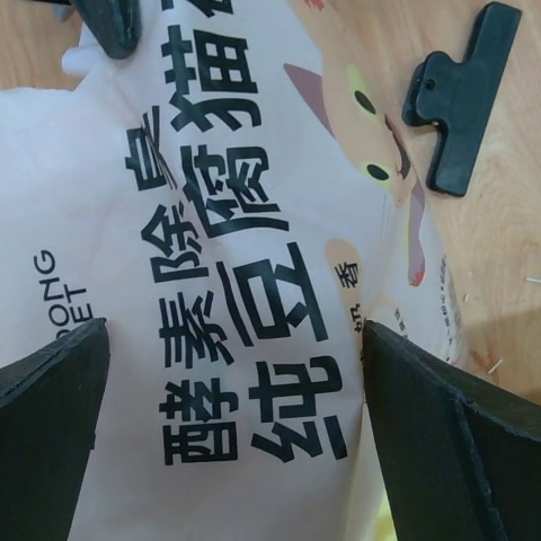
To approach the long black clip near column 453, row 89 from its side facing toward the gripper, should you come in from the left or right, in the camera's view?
left
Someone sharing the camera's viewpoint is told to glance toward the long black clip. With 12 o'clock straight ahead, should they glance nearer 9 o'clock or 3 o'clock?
3 o'clock
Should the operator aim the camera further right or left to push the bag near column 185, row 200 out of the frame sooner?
right
